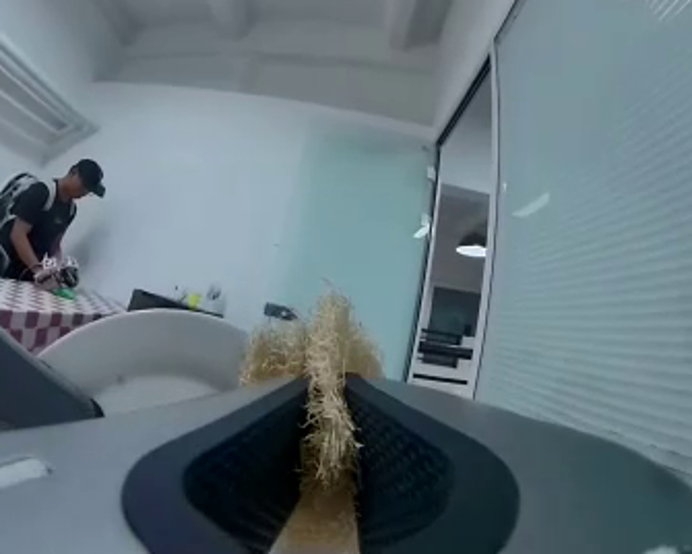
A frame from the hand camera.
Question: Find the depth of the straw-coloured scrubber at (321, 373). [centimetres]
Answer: Roughly 10.8 centimetres from the viewpoint.

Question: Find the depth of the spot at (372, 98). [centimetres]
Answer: Roughly 216.8 centimetres from the viewpoint.

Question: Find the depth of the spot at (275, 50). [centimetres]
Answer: Roughly 220.0 centimetres from the viewpoint.

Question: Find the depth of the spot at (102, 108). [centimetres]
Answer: Roughly 201.2 centimetres from the viewpoint.

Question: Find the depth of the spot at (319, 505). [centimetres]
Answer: Roughly 10.6 centimetres from the viewpoint.

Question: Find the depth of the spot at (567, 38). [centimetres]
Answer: Roughly 60.8 centimetres from the viewpoint.

